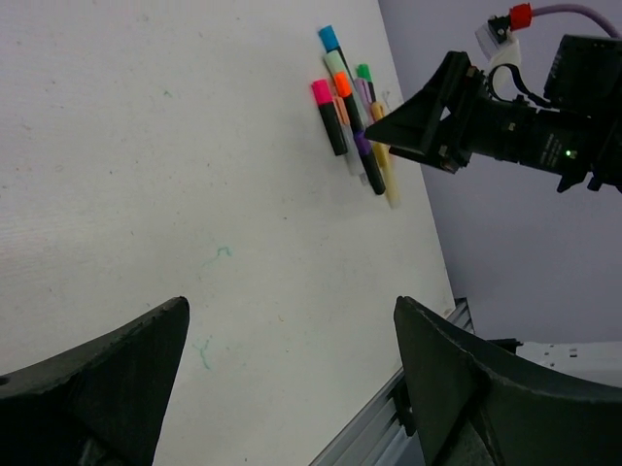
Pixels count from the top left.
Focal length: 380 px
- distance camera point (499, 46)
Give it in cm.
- 38 cm
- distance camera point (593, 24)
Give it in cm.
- 63 cm
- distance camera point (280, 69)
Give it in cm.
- 47 cm
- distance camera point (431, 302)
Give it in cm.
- 70 cm
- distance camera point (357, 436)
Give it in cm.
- 45 cm
